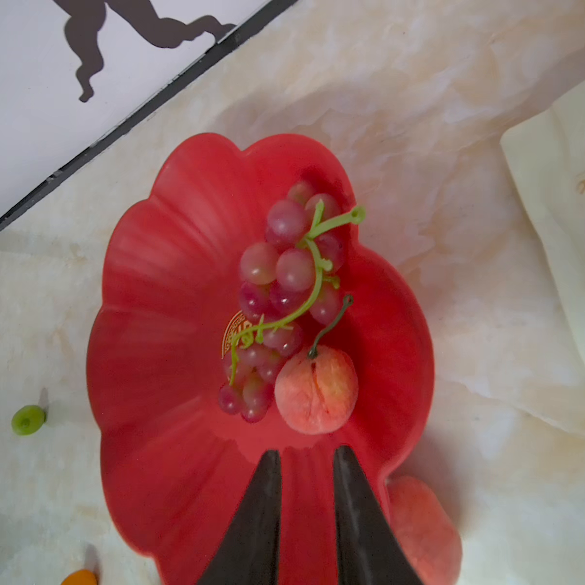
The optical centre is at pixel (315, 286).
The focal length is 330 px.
Report the vector from the camera to the peach as three numbers in millimetres, with axes x right, y down, z forward. (5, 49, 153)
